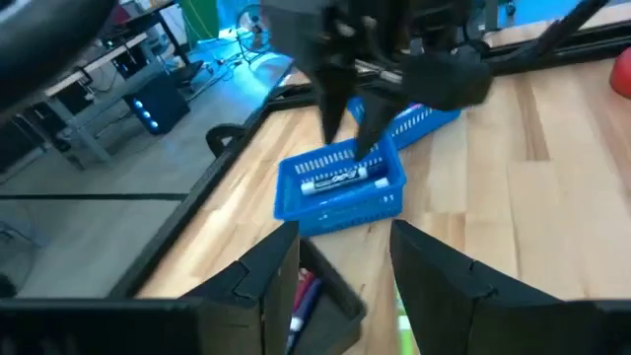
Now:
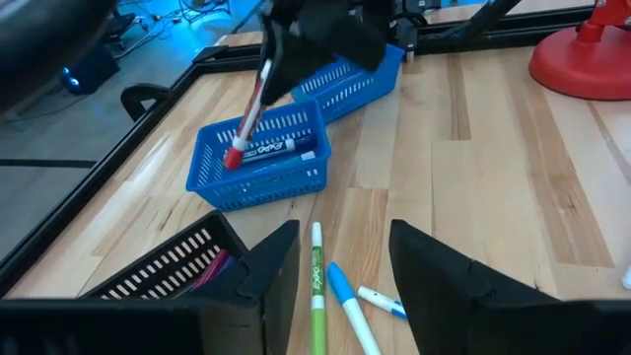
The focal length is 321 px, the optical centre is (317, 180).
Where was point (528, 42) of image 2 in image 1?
[602, 56]
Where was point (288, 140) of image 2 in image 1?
[360, 169]
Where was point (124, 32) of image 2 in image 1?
[194, 77]
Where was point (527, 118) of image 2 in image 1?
[614, 134]
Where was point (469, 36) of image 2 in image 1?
[538, 55]
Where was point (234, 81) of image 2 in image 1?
[302, 116]
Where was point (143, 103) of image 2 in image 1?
[223, 140]
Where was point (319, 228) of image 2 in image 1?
hidden
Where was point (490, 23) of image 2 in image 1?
[561, 39]
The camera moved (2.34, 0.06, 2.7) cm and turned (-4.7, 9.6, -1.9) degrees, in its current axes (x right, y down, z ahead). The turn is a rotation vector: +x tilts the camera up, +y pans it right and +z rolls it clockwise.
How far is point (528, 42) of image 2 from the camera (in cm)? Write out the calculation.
Match in image 1: (602, 56)
Lens distortion: small
With the camera's turn undone = (602, 56) rotated by (4.7, -9.6, 1.9) degrees = (528, 50)
Parallax in y = 50 − 42 = 8 px, too small to triangulate
Estimated depth ≈ 47.4 cm
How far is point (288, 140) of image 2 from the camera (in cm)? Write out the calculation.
Match in image 1: (360, 169)
Lens distortion: small
With the camera's turn undone = (360, 169) rotated by (4.7, -9.6, 1.9) degrees = (307, 143)
Parallax in x = 307 − 288 = 19 px
Pixels from centre = 307 − 317 = -10 px
Depth = (focal length × move right − pixels from centre × move ahead) / parallax = (321 × 2.34 − (-10) × 2.7) / 19 = (751.14 − (-27)) / 19 = 778.14 / 19 = 41.0 cm
